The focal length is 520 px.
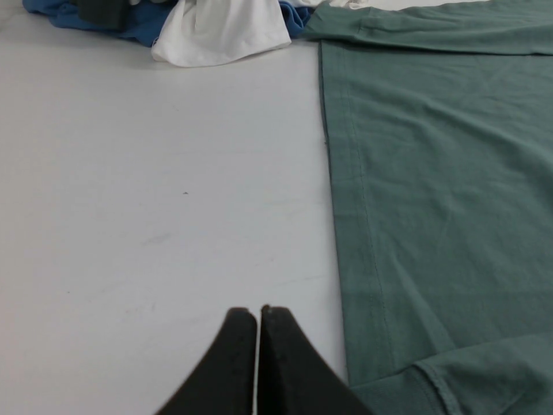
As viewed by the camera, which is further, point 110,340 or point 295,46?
point 295,46

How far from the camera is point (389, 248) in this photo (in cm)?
31.6

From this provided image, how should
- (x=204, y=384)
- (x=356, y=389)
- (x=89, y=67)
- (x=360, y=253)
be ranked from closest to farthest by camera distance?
(x=204, y=384), (x=356, y=389), (x=360, y=253), (x=89, y=67)

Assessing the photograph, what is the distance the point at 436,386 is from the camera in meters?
0.241

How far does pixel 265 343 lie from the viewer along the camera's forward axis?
98 millimetres

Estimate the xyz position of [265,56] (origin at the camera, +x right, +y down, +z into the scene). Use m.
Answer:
(-0.012, -0.155, 0.538)

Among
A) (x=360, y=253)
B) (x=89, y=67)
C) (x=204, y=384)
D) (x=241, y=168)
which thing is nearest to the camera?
(x=204, y=384)

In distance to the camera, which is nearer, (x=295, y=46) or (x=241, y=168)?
(x=241, y=168)

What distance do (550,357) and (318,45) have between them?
1.289 ft

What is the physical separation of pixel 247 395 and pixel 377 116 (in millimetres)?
380

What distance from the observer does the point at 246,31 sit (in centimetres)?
52.7

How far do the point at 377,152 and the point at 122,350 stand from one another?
0.231m

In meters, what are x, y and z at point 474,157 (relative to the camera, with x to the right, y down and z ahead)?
(0.140, -0.035, 0.381)

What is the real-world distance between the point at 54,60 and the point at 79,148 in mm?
195

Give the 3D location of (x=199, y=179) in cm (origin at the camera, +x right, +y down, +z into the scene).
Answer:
(-5.7, -2.1, 38.1)

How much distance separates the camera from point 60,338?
0.275m

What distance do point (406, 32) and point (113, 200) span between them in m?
0.362

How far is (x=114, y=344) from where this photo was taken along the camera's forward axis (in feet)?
0.890

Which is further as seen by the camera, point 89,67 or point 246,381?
point 89,67

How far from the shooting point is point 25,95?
0.497 m

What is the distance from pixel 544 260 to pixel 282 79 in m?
0.287

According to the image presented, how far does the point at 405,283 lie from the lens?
295mm

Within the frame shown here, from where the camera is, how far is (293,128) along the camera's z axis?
429mm
